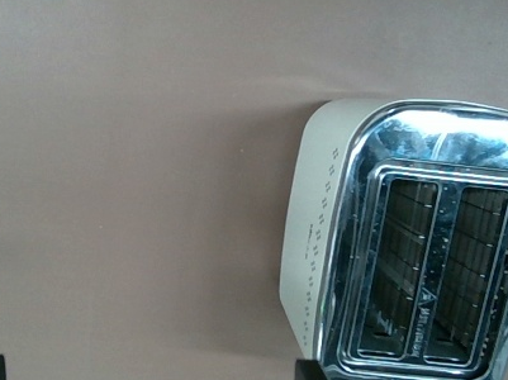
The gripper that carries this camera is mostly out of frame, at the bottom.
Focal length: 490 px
For the fingers to line up with the toaster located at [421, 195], the hand should shift 0.186 m right.
In the wrist camera image, the vertical offset of the toaster from the gripper's pointing line is 0.033 m up.
The distance from the camera to the toaster is 0.361 m.
